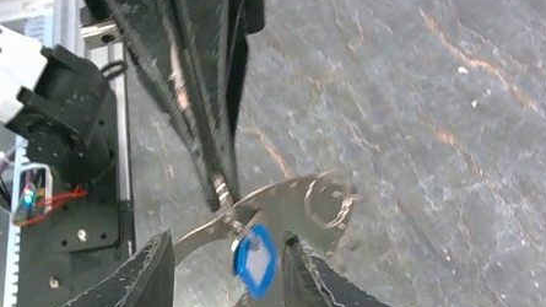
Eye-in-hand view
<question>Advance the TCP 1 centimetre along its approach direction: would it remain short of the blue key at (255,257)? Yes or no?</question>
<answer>Yes</answer>
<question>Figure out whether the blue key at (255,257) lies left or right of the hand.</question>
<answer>Easy: right.</answer>
